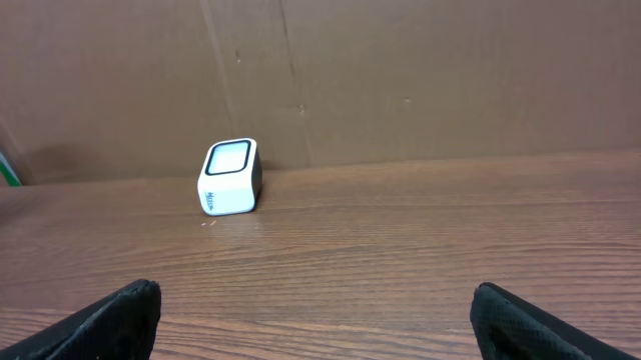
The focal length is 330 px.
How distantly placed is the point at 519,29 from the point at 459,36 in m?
0.085

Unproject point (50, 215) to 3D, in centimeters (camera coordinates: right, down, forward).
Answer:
(-53.4, 7.4, 64.3)

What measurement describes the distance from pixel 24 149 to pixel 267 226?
761mm

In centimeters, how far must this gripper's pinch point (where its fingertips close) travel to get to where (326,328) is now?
23.5

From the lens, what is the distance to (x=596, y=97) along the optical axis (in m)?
0.505

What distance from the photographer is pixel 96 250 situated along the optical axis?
493 mm

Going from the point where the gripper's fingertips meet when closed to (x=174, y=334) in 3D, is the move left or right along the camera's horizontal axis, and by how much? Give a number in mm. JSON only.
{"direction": "left", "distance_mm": 143}

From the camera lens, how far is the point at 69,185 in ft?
2.593

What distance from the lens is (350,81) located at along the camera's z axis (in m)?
0.573

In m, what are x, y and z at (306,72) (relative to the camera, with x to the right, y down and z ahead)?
(-0.019, -0.191, 0.581)

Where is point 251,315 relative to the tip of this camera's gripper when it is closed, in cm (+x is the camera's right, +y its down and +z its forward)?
(-6.7, 10.5, 23.7)

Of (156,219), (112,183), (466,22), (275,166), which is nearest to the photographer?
(466,22)

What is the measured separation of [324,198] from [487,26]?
1.202 feet

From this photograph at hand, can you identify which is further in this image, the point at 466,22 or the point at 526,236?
the point at 466,22

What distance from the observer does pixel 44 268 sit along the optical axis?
0.469 meters

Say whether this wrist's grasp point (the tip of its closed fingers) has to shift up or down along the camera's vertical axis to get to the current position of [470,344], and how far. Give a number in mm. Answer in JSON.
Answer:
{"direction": "down", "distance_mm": 103}

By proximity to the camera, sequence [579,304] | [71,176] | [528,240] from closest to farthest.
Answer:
[579,304], [528,240], [71,176]

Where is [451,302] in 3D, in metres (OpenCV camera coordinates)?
(0.127, 0.118, 0.308)

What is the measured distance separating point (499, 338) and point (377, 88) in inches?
20.85

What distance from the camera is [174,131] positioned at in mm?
695

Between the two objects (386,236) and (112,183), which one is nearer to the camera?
(386,236)

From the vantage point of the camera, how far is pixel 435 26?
507 millimetres

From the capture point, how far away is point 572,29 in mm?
473

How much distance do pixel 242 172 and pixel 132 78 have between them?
1.162 ft

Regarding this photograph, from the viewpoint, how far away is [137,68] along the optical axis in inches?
25.50

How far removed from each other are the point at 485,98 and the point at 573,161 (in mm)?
171

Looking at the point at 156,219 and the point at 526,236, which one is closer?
the point at 526,236
